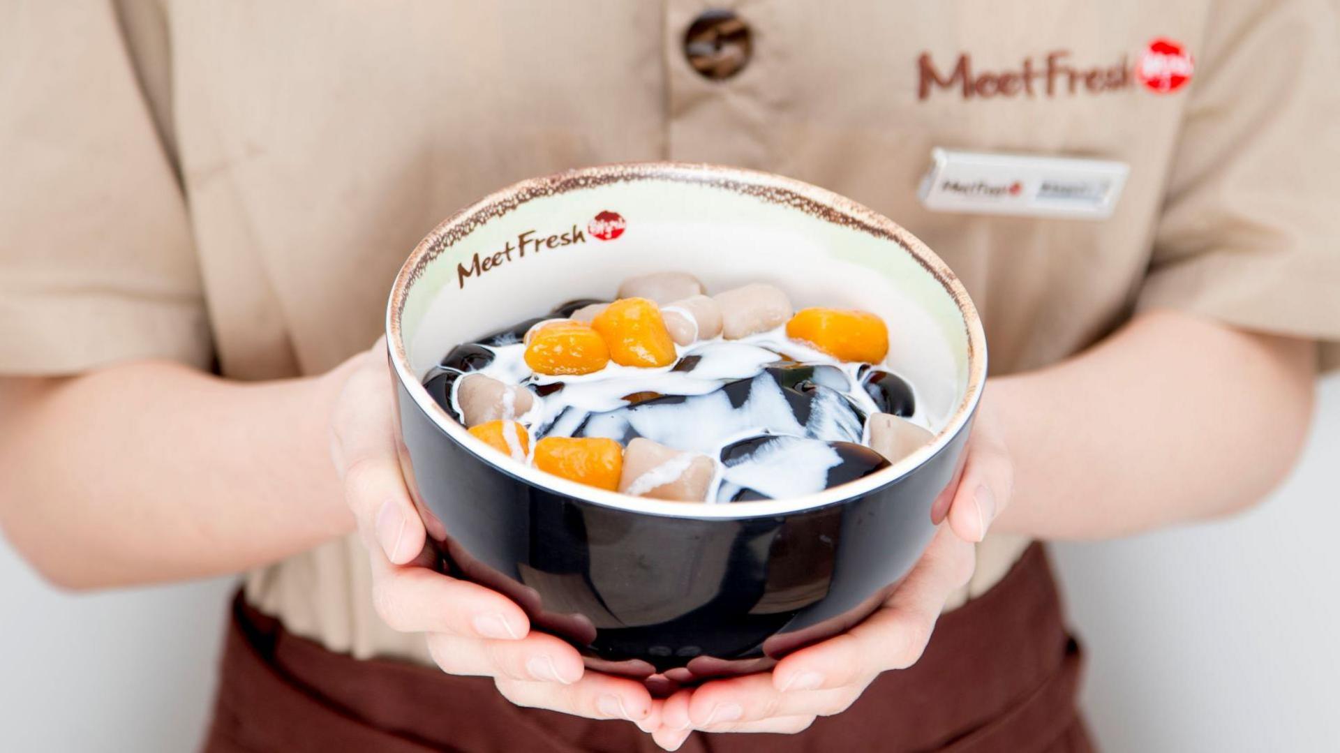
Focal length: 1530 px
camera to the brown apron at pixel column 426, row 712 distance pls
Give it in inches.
24.0
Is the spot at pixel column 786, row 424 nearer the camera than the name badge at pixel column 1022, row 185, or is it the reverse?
spot at pixel column 786, row 424
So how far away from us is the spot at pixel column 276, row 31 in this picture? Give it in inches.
21.2
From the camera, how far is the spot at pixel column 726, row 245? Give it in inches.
18.1
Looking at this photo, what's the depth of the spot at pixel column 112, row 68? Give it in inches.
21.6
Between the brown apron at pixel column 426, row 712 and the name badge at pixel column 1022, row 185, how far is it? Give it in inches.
12.2
